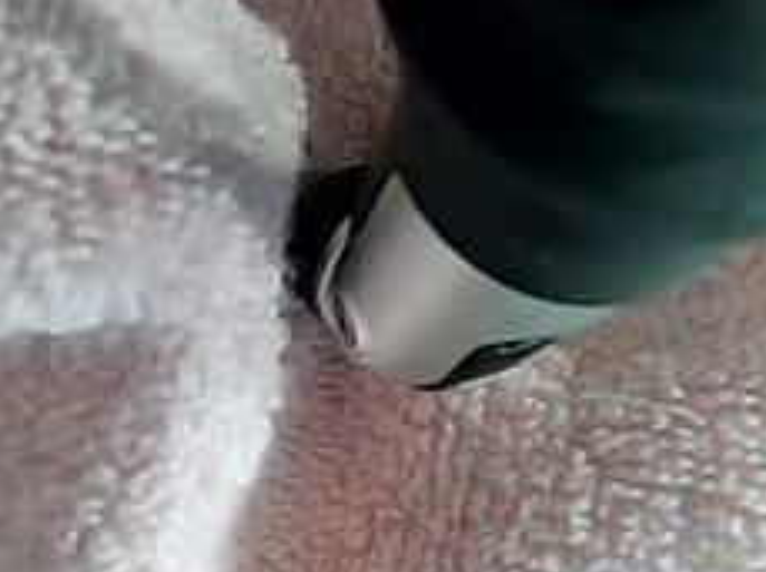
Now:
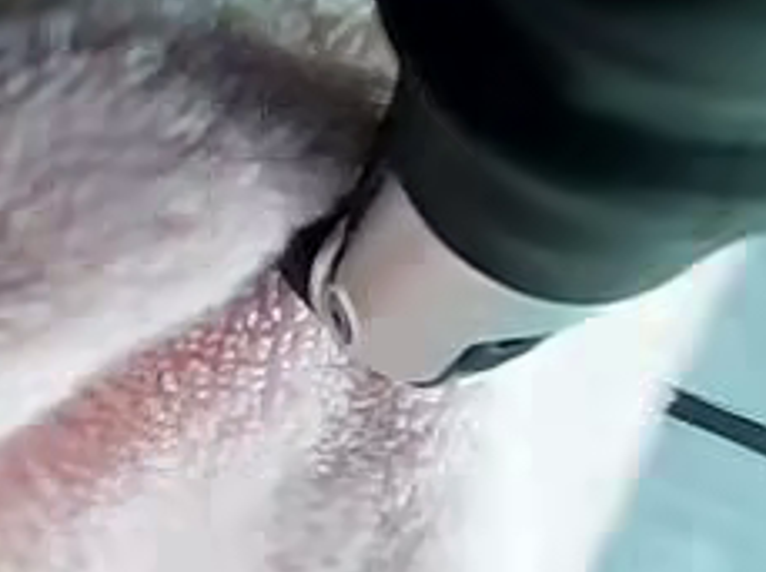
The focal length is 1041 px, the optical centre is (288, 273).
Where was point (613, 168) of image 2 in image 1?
on the gripper
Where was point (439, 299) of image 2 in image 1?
moved
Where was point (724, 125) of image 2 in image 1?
on the gripper
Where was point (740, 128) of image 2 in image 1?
on the gripper
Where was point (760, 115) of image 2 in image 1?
on the gripper
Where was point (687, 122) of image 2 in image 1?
on the gripper
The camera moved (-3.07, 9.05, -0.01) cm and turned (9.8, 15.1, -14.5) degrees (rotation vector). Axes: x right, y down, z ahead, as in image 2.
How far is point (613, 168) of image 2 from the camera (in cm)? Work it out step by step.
In image 1: it moves with the camera, so can't triangulate
Depth by eye: about 7.4 cm
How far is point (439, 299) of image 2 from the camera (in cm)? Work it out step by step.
In image 1: it moved, so can't triangulate
Depth by eye: about 9.9 cm
